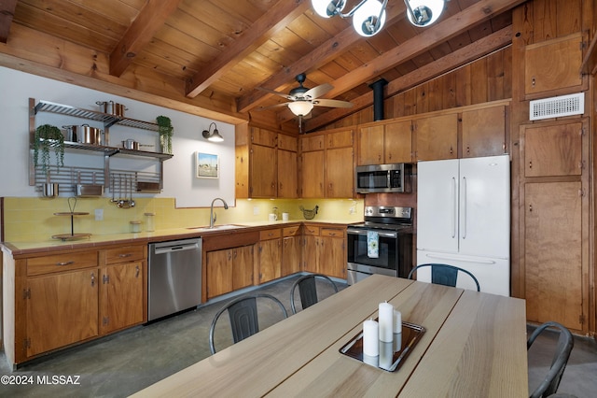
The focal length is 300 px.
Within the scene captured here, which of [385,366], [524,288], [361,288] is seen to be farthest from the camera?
[524,288]

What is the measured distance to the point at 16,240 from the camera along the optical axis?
2.63 m

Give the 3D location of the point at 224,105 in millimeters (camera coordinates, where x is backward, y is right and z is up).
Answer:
(-4121, -1033, 1306)

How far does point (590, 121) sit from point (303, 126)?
150 inches

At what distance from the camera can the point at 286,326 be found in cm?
140

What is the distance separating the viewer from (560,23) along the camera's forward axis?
9.61 feet

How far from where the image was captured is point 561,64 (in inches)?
114

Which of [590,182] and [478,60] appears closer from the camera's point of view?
[590,182]

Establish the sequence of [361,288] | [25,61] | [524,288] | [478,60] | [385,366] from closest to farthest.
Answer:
[385,366], [361,288], [25,61], [524,288], [478,60]

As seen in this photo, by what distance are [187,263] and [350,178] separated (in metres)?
2.68

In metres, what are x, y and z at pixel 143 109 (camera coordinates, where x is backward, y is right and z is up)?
(-3.52, -1.85, 1.06)

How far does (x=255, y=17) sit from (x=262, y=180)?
2351mm

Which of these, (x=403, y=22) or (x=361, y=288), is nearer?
(x=361, y=288)

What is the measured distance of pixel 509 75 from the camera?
11.9 feet

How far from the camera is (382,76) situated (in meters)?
4.31

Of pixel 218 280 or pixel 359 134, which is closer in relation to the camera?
pixel 218 280

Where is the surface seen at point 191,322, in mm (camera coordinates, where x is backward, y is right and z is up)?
(-3125, -1128, -1305)

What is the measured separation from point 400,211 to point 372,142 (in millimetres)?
1102

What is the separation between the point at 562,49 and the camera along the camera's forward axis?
2.90 m

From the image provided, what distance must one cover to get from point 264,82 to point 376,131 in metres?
1.74

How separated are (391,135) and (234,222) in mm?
2656

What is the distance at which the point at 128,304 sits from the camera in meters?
2.82

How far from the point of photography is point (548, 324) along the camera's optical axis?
1355mm
